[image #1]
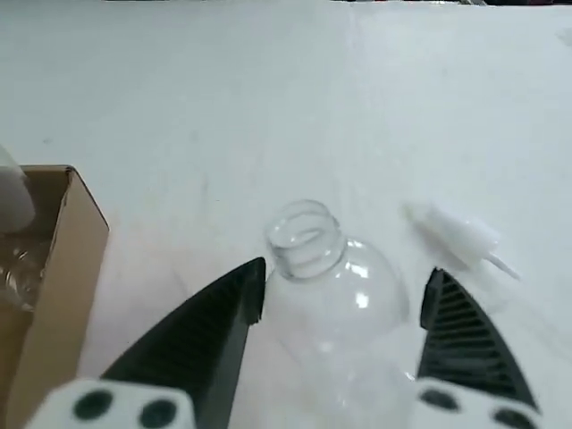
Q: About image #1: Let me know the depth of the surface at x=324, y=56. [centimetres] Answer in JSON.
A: {"result_cm": 36.1}
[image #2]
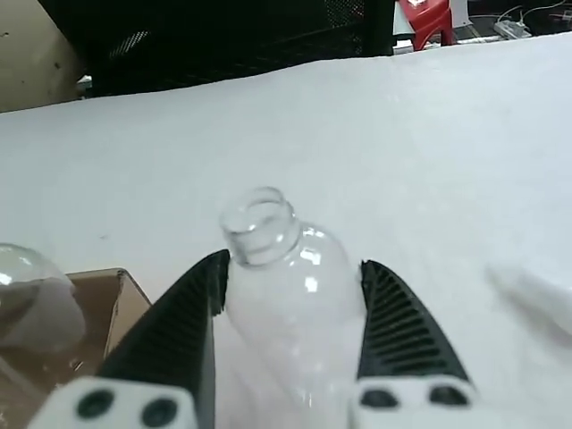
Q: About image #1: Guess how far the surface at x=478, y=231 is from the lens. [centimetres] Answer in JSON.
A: {"result_cm": 24.4}
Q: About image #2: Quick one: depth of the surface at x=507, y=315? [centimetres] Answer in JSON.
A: {"result_cm": 21.4}
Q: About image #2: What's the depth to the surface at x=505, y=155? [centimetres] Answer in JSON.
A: {"result_cm": 30.0}
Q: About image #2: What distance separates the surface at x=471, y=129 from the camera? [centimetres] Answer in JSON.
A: {"result_cm": 32.6}
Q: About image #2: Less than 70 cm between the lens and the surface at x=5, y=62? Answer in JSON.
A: {"result": false}
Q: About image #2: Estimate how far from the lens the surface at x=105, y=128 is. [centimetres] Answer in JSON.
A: {"result_cm": 39.1}
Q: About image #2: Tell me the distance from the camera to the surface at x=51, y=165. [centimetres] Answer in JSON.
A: {"result_cm": 35.7}
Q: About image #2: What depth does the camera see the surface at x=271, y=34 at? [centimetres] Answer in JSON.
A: {"result_cm": 50.6}
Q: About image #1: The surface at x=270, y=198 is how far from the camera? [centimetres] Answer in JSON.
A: {"result_cm": 26.5}
